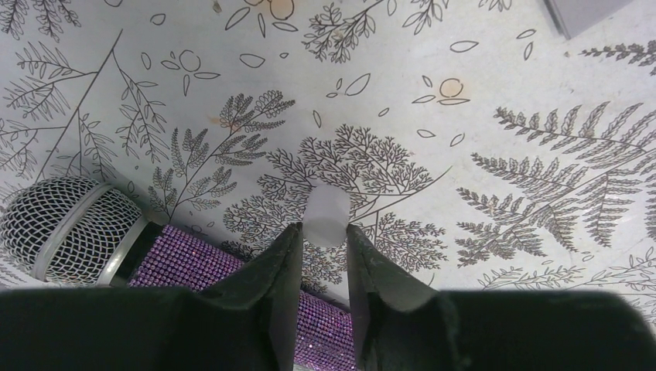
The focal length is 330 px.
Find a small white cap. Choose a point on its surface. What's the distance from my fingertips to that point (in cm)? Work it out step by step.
Where the fingertips would meet: at (324, 231), depth ≈ 14.9 cm
Small white cap: at (326, 216), depth ≈ 13.6 cm
Ahead = object depth − fingertip depth = 13.6 − 14.9 = -1.3 cm
Right of the fingertips ≈ 0.1 cm
Down from the fingertips ≈ -0.7 cm
Total distance = √(ahead² + right² + down²) = √((-1.3)² + 0.1² + (-0.7)²) = 1.5 cm
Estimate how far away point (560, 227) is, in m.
0.147
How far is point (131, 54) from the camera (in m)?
0.123
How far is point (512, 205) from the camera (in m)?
0.143
